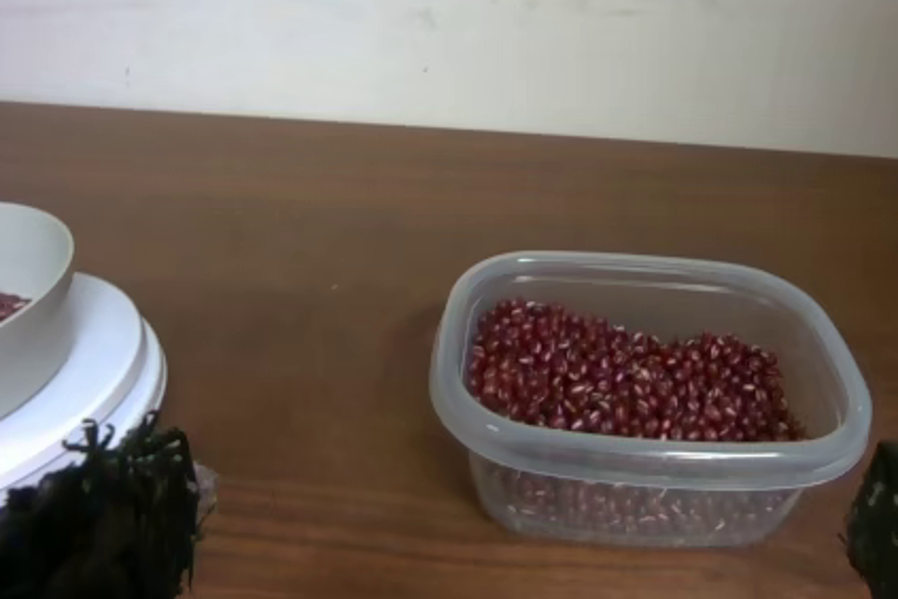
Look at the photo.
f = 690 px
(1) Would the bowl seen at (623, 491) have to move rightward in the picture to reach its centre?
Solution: no
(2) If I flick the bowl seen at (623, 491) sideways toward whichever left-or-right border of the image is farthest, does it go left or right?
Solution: left
